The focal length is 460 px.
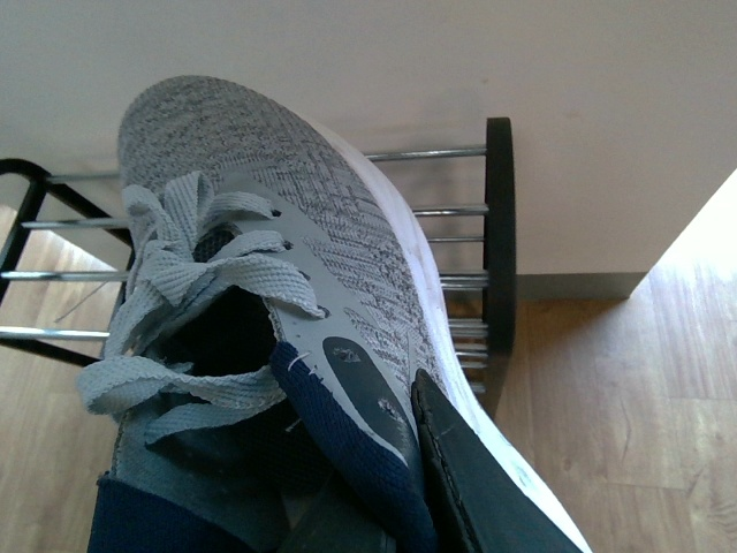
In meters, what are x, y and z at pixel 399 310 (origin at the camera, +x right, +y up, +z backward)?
(0.007, -0.007, -0.112)

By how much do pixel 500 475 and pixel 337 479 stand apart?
0.077ft

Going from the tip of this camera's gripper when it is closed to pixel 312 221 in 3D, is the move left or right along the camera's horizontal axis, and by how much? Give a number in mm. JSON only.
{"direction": "left", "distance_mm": 24}

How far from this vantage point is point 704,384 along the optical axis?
72.0 centimetres

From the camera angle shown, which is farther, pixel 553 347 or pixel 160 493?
pixel 553 347

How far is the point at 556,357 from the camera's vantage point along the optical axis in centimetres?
78.0

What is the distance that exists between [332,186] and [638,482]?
30.28 inches

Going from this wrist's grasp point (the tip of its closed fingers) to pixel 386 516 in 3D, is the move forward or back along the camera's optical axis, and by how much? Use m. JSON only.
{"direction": "back", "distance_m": 0.041}

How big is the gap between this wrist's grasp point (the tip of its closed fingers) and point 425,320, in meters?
0.02

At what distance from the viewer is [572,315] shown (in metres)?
0.80

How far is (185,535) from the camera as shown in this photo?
0.356 feet

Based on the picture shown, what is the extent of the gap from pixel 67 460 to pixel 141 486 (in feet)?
3.46

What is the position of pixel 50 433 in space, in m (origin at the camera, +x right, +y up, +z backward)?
(-0.681, -0.325, -0.970)

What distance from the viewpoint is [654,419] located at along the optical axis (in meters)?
0.71

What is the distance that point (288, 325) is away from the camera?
0.272 feet

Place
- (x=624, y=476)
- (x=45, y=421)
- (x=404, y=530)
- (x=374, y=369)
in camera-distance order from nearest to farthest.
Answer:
(x=404, y=530) < (x=374, y=369) < (x=624, y=476) < (x=45, y=421)

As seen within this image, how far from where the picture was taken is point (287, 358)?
0.07 m

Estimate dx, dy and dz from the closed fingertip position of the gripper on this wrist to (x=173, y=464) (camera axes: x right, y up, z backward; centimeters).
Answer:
(-5.6, -2.3, -1.2)

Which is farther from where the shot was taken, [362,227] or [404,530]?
[362,227]

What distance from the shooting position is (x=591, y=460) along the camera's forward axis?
0.71 m

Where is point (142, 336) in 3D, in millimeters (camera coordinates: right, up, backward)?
(-55, -13, -111)

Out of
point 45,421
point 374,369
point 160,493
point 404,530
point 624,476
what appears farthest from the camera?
point 45,421

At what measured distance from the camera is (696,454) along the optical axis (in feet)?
2.26

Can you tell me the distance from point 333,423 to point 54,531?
1103 millimetres

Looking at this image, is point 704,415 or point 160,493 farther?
point 704,415

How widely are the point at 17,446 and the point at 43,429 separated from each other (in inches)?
2.33

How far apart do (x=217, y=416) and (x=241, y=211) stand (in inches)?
2.20
